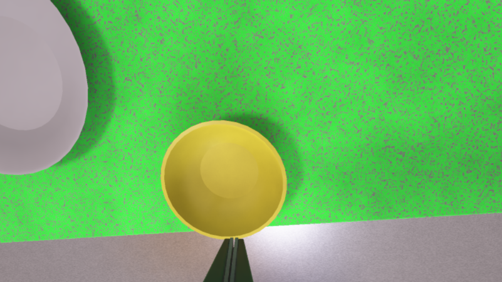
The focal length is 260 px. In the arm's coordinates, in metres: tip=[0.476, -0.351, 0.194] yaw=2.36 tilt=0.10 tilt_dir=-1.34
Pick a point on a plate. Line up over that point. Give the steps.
Plate: at (31, 86)
Where the gripper would land: (253, 173)
Offset right in the picture ~ -0.205 m
Offset up in the picture ~ 0.075 m
Picture right, in the arm's axes = (cos(yaw), sin(yaw)) = (cos(2.36), sin(2.36)) = (-0.710, 0.704)
Picture up, in the arm's axes = (-sin(yaw), cos(yaw)) = (-0.704, -0.710)
Move = offset right * picture right + offset up * picture up = -0.205 * (-0.710, 0.704) + 0.075 * (-0.704, -0.710) = (0.093, -0.198) m
Goal = tip + move = (0.476, -0.351) + (0.093, -0.198) = (0.569, -0.549) m
Length of the move = sqrt(0.093**2 + (-0.198)**2) = 0.219 m
Lined up before the move (within 0.02 m)? 0.219 >= 0.02, so no
